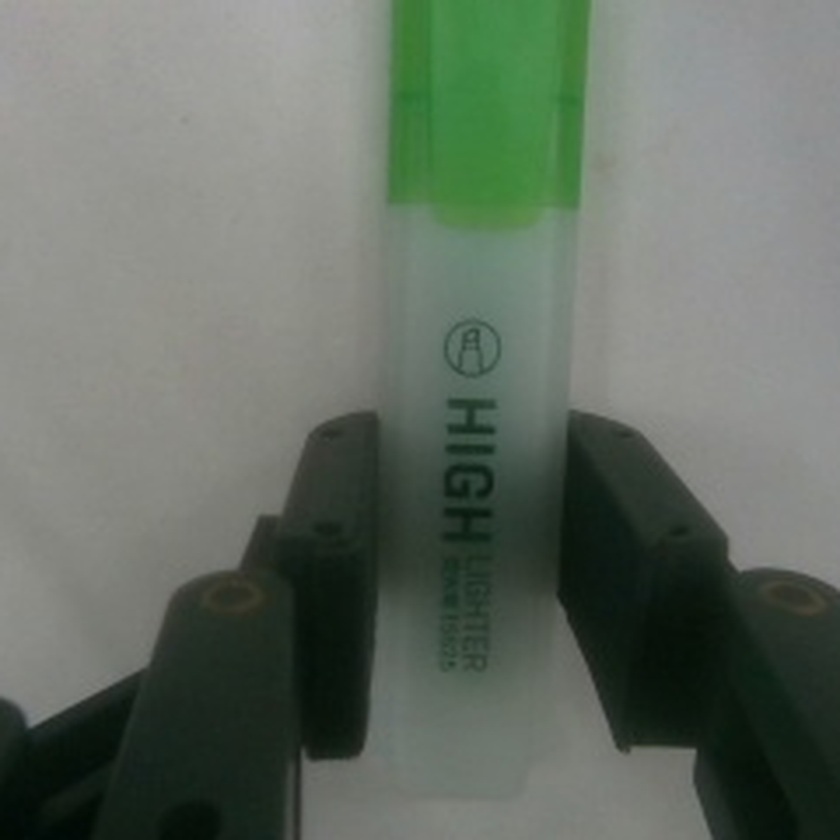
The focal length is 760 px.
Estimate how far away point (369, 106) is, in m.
0.111
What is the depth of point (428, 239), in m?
0.086
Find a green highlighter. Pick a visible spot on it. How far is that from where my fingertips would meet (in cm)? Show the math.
Where the fingertips would meet: at (461, 463), depth ≈ 11.2 cm
Green highlighter: at (488, 54), depth ≈ 8.1 cm
Forward = object depth - fingertip depth = 8.1 - 11.2 = -3.1 cm
Right of the fingertips ≈ 0.1 cm
Down from the fingertips ≈ -4.6 cm
Distance = √(forward² + right² + down²) = √((-3.1)² + 0.1² + (-4.6)²) = 5.5 cm
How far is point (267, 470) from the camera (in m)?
0.124
